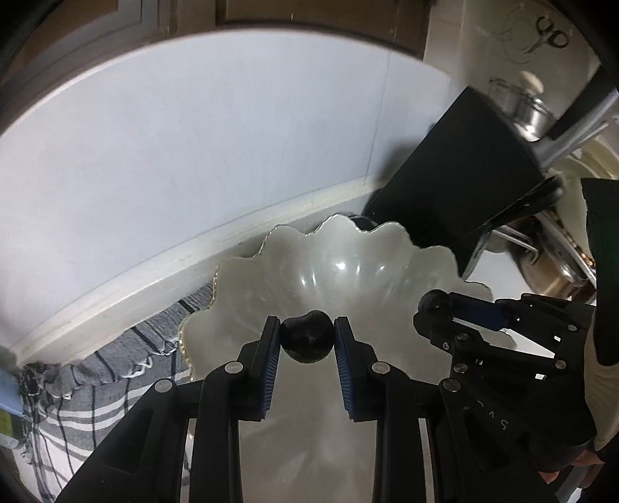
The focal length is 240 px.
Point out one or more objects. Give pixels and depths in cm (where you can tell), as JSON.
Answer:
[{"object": "grey checked cloth", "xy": [97, 387]}, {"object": "scalloped ceramic bowl", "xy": [348, 271], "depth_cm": 24.8}]

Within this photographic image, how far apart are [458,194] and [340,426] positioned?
243 mm

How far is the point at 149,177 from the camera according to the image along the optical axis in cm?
15.3

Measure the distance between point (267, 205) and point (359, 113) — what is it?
155mm

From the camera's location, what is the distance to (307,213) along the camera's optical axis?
0.285 metres

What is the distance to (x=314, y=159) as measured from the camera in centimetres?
25.1

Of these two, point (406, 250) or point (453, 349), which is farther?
point (406, 250)

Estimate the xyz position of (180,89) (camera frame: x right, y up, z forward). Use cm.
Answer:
(-9.2, 12.6, 12.0)

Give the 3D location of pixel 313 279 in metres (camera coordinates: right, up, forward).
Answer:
(0.007, -0.017, 0.241)

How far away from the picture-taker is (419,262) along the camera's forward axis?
235mm

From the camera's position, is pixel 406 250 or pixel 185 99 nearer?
pixel 185 99

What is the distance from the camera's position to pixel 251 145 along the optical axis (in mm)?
194

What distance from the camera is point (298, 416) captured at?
173mm

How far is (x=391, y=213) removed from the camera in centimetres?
28.7

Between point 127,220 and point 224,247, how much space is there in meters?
0.108

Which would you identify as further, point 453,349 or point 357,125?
point 357,125

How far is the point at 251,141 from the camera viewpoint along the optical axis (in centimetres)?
19.0

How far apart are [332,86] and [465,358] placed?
249 mm
